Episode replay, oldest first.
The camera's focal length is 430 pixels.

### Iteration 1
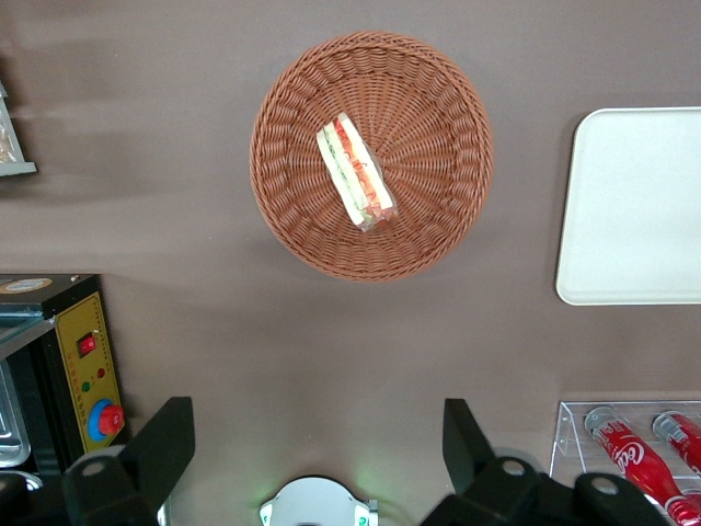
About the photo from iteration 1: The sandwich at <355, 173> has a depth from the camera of 47.5 cm.
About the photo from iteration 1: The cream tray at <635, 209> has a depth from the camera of 57.1 cm.

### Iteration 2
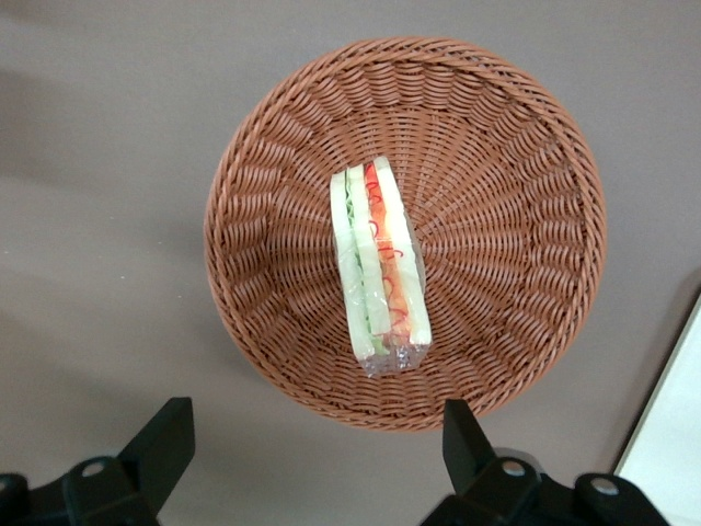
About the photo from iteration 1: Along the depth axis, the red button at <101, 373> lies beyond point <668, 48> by 10.0 cm.

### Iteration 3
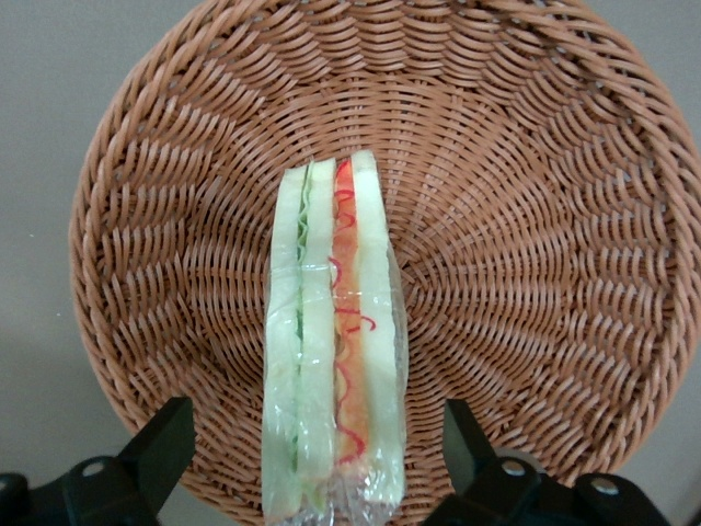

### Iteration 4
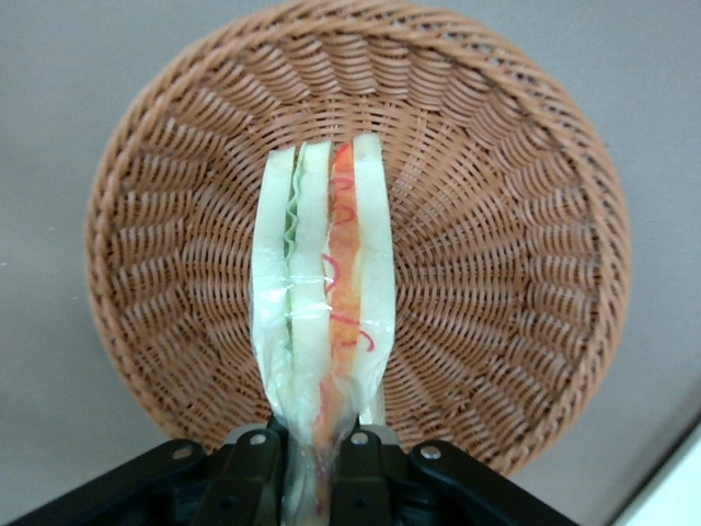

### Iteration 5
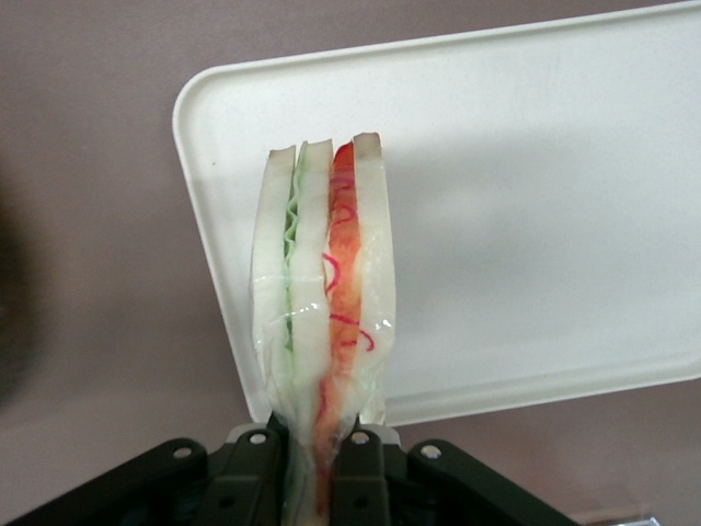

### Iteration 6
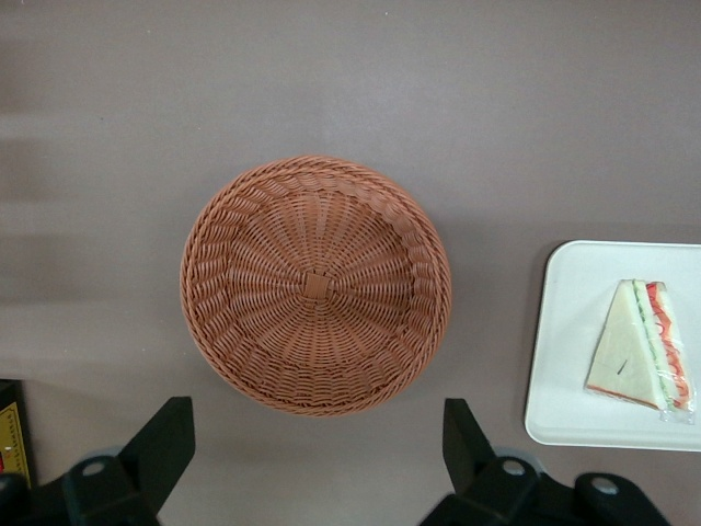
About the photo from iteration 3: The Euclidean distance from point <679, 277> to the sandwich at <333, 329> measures 15.2 cm.
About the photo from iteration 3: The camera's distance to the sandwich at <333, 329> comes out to 15.9 cm.
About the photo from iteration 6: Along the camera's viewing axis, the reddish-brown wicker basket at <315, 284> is 49.6 cm out.
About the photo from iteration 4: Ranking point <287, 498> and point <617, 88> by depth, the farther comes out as point <617, 88>.
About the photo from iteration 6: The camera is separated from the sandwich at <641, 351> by 44.4 cm.
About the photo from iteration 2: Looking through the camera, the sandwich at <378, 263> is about 27.2 cm away.
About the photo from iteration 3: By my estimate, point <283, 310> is 16.8 cm from the camera.
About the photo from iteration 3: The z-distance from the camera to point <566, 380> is 23.4 cm.
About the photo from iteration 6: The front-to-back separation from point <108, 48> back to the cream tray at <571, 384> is 7.0 cm.
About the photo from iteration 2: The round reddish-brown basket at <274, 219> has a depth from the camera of 35.2 cm.
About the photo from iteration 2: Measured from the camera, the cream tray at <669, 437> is 39.4 cm away.
